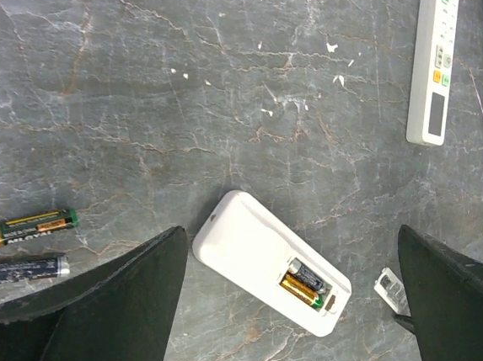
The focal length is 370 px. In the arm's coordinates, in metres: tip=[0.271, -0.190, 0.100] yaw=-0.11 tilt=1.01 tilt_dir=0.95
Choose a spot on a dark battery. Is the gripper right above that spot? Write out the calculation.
Dark battery: pixel (16, 230)
Where the gripper would land: (206, 216)
Gap right in the image ≈ -0.090 m
Gap up in the image ≈ 0.000 m
Image right, in the arm's axes = (cos(yaw), sin(yaw)) = (cos(-0.11), sin(-0.11)) = (0.994, -0.110)
Image up, in the arm's axes = (-sin(yaw), cos(yaw)) = (0.110, 0.994)
Move = gap right × image right + gap up × image up = -0.090 × (0.994, -0.110) + 0.000 × (0.110, 0.994) = (-0.089, 0.010) m
Goal = tip + move = (0.271, -0.190) + (-0.089, 0.010) = (0.182, -0.180) m
Length of the move = √((-0.089)² + 0.010²) = 0.090 m
Lined up (within 0.02 m)? 0.090 ≥ 0.02, so no
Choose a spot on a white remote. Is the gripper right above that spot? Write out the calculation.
White remote: pixel (433, 42)
Where the gripper would land: (206, 216)
Gap right in the image ≈ 0.208 m
Gap up in the image ≈ 0.140 m
Image right, in the arm's axes = (cos(yaw), sin(yaw)) = (cos(-0.11), sin(-0.11)) = (0.994, -0.110)
Image up, in the arm's axes = (-sin(yaw), cos(yaw)) = (0.110, 0.994)
Move = gap right × image right + gap up × image up = 0.208 × (0.994, -0.110) + 0.140 × (0.110, 0.994) = (0.222, 0.116) m
Goal = tip + move = (0.271, -0.190) + (0.222, 0.116) = (0.493, -0.074) m
Length of the move = √(0.222² + 0.116²) = 0.250 m
Lined up (within 0.02 m)? 0.250 ≥ 0.02, so no
